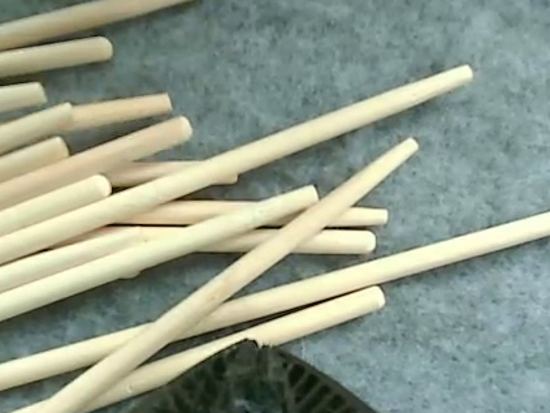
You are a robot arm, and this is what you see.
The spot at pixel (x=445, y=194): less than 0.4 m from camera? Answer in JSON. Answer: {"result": true}
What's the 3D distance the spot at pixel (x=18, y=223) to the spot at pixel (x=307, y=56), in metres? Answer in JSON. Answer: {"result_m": 0.081}
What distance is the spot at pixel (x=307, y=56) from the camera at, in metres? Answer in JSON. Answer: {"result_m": 0.154}
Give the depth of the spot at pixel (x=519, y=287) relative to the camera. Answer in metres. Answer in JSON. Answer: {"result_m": 0.144}
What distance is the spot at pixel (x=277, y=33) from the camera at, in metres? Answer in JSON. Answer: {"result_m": 0.155}
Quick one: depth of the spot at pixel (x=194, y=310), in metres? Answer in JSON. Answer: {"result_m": 0.129}
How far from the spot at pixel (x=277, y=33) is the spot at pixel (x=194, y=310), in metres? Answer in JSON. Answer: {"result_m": 0.075}
